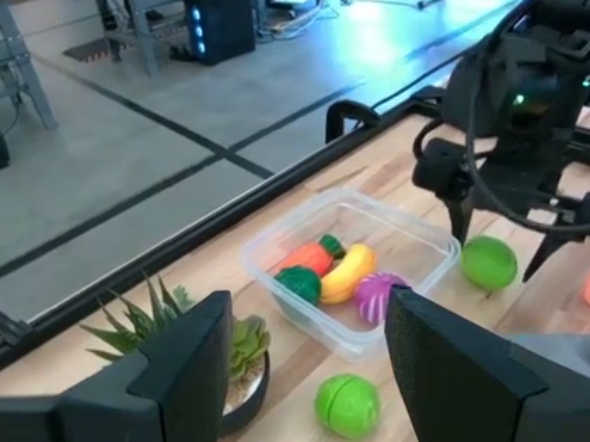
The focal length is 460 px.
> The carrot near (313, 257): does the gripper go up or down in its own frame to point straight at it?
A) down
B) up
A
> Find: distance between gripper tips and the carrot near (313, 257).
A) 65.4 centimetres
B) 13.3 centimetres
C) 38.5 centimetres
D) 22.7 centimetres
C
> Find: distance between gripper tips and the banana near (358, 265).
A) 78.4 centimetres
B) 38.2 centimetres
B
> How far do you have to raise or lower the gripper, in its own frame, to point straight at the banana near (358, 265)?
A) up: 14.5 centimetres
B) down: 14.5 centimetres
B
